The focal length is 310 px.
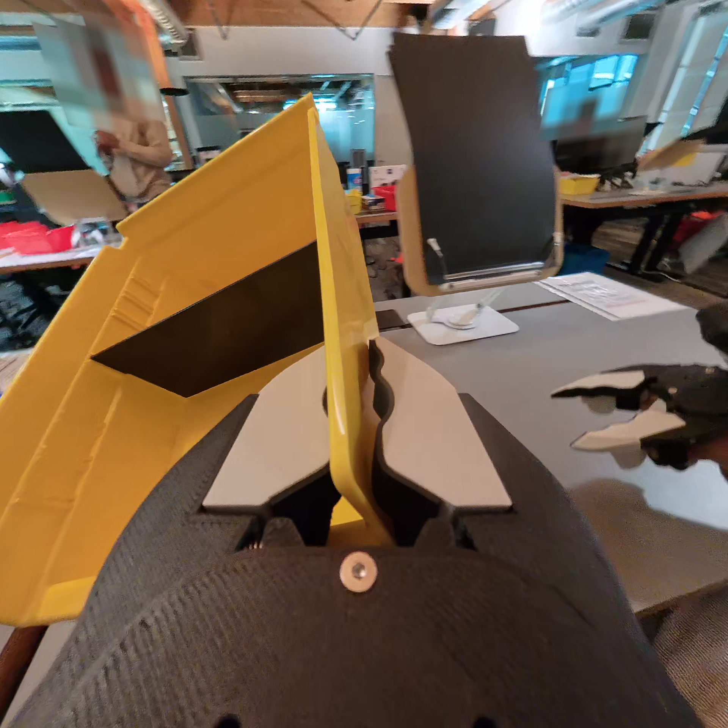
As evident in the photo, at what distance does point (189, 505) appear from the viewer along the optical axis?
0.06m

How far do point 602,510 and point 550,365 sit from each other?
0.30 metres

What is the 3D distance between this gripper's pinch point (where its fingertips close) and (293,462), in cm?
8.0

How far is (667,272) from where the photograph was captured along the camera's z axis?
2821 mm

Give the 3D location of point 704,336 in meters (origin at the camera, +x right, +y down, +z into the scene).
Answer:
(0.301, -0.024, 0.270)

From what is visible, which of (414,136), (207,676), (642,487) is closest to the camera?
(207,676)

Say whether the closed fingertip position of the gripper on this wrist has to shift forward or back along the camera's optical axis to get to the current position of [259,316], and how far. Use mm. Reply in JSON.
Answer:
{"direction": "forward", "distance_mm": 71}

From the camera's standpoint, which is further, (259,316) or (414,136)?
(414,136)

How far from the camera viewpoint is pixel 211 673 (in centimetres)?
4.0

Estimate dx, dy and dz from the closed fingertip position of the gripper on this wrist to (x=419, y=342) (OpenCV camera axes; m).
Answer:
(0.126, -0.039, 0.541)

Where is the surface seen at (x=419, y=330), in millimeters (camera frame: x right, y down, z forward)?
(132, -78, 722)

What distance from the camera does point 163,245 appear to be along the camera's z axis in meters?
0.30

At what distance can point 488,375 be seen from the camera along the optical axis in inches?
22.66

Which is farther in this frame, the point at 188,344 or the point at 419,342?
the point at 419,342

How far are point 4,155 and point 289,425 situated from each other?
2.10 meters

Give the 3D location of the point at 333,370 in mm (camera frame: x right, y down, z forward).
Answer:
(-9, 2, 94)

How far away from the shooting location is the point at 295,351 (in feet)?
0.80

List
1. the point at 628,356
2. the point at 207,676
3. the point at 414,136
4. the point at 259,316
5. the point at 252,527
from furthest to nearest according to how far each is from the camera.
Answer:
the point at 628,356 → the point at 414,136 → the point at 259,316 → the point at 252,527 → the point at 207,676

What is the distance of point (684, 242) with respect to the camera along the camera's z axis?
2808mm

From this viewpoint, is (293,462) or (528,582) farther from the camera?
(293,462)

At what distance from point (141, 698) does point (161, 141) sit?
2.98m

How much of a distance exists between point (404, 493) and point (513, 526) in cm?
2.2

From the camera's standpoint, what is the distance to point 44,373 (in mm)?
197

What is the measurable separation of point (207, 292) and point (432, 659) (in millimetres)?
360

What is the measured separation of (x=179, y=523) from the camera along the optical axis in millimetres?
61

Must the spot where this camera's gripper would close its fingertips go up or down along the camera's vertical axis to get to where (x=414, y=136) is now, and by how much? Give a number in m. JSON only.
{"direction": "up", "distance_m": 0.401}

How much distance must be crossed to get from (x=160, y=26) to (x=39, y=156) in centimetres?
528.2
